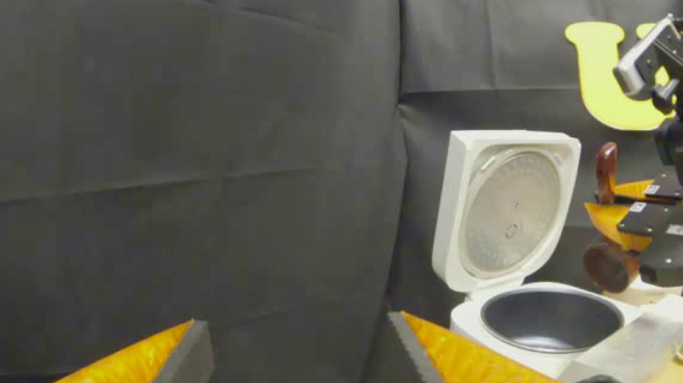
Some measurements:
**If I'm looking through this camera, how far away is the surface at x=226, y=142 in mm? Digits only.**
756

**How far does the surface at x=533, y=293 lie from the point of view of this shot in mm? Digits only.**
578

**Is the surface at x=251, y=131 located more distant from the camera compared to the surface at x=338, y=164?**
no

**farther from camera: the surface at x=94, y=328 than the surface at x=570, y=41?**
no

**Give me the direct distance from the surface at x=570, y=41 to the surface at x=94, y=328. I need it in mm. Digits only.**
1387

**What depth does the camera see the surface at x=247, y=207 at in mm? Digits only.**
818

